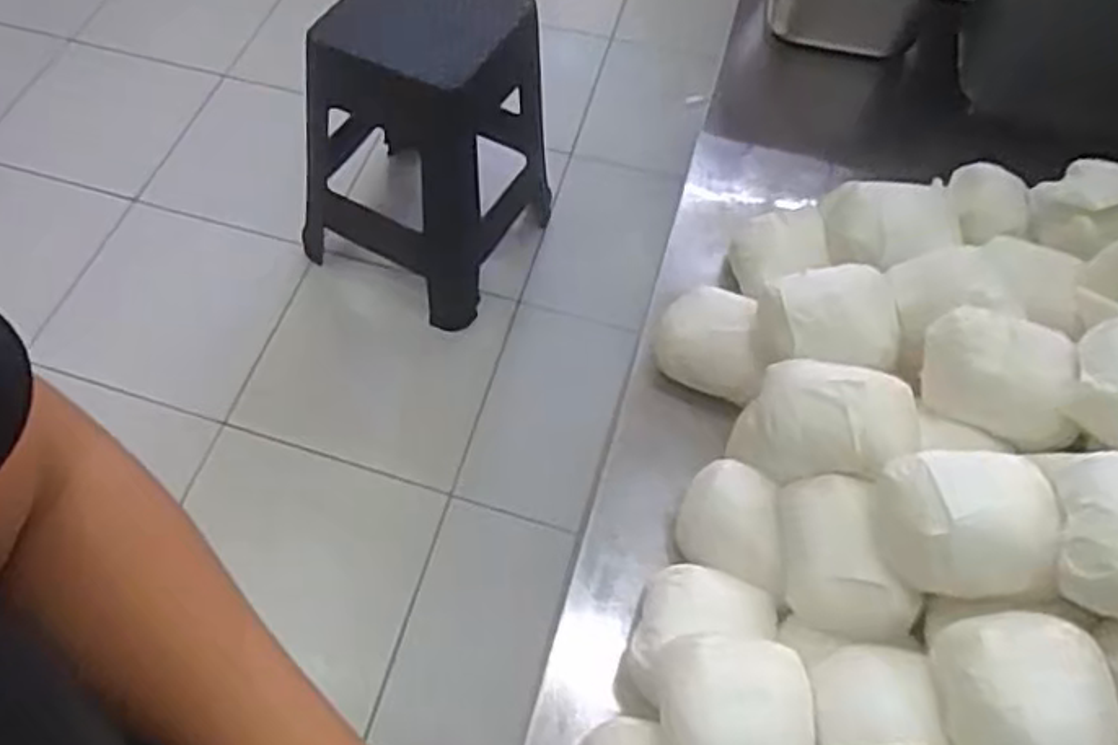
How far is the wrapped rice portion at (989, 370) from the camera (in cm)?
53.9
